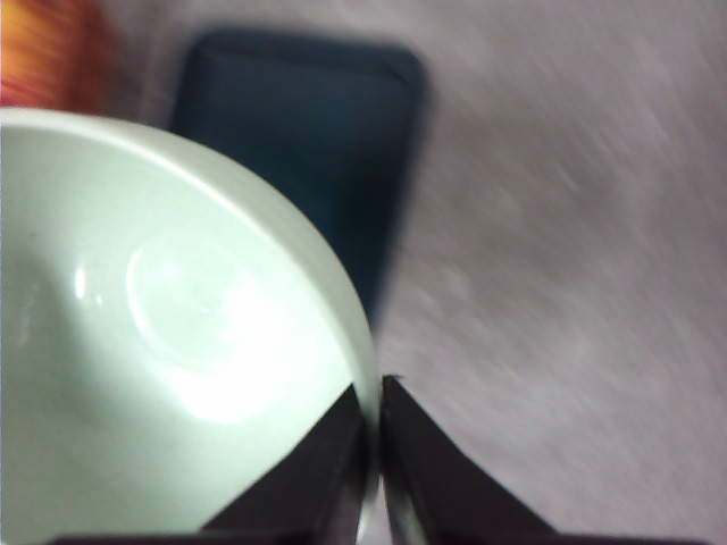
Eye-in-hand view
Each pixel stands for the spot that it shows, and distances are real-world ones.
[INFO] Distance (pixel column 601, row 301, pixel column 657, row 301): 2.3 cm
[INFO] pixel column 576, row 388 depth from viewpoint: 24.2 cm
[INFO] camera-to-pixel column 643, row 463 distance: 23.1 cm
